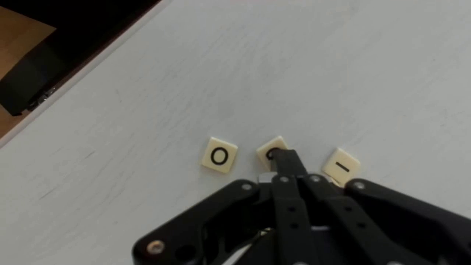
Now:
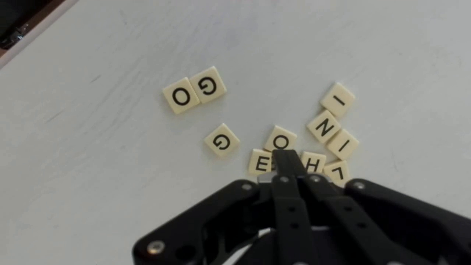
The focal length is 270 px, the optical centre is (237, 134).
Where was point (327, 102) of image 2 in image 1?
[330, 169]
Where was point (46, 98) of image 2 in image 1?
[42, 175]
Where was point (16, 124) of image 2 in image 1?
[11, 201]
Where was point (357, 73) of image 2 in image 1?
[359, 137]
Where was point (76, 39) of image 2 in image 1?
[73, 118]
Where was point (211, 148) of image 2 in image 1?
hidden
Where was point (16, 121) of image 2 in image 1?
[11, 198]
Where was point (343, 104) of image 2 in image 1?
[348, 171]
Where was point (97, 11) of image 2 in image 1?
[94, 92]
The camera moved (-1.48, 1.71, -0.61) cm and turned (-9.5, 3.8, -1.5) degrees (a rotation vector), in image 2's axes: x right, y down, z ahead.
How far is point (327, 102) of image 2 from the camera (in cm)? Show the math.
Match in image 1: (330, 169)
Lens distortion: small
With the camera's turn undone = (330, 169) rotated by (9.5, -3.8, 1.5) degrees = (309, 126)
Disparity in y = 126 − 102 = 24 px
Pixels from centre = 126 − 134 = -8 px
Depth = (focal length × move down − pixels from centre × move ahead) / disparity = (270 × 1.71 − (-8) × (-0.61)) / 24 = (461.7 − 4.88) / 24 = 456.82 / 24 = 19.0 cm
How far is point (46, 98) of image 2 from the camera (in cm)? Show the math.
Match in image 1: (42, 175)
Lens distortion: small
With the camera's turn undone = (42, 175) rotated by (9.5, -3.8, 1.5) degrees = (15, 125)
Disparity in x = 15 − 46 = -31 px
Pixels from centre = 15 − 237 = -222 px
Depth = (focal length × move right − pixels from centre × move ahead) / disparity = (270 × (-1.48) − (-222) × (-0.61)) / (-31) = (-399.6 − 135.42) / (-31) = -535.02 / (-31) = 17.3 cm
